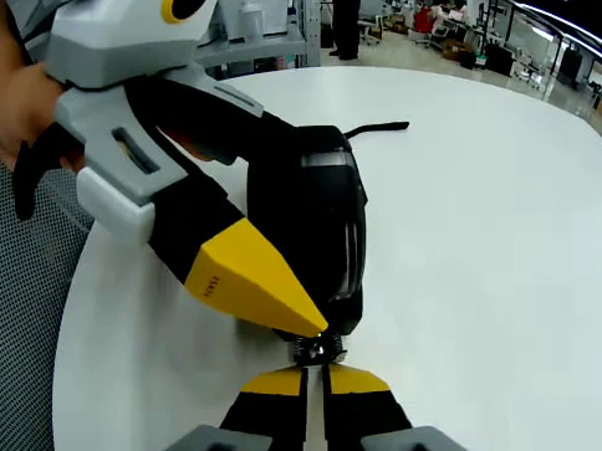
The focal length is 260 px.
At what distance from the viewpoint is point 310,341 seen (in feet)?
0.362

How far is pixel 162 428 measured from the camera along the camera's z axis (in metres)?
0.097

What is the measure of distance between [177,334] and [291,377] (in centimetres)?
8.3

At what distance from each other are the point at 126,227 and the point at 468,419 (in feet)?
0.580

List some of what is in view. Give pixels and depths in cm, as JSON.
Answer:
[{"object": "tape measure", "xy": [316, 214], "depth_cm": 9.1}, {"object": "blade hook", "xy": [316, 353], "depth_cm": 10.6}]

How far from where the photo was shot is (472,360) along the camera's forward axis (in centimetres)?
11.1

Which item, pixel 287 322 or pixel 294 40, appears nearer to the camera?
pixel 287 322

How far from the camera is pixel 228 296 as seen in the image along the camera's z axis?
3.21 inches

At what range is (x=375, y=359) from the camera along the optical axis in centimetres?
12.0

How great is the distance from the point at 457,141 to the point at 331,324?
0.253 metres

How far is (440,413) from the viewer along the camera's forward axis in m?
0.095

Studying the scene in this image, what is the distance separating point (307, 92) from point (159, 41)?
27.3 centimetres

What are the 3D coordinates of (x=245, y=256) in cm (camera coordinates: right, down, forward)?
(-1.7, 1.0, 8.0)

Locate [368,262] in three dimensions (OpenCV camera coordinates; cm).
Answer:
(4.2, 2.3, 15.8)

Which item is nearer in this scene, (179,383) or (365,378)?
(365,378)

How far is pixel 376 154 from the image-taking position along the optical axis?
0.229m

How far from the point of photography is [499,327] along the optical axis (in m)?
0.120

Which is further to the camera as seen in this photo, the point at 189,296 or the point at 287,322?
the point at 189,296
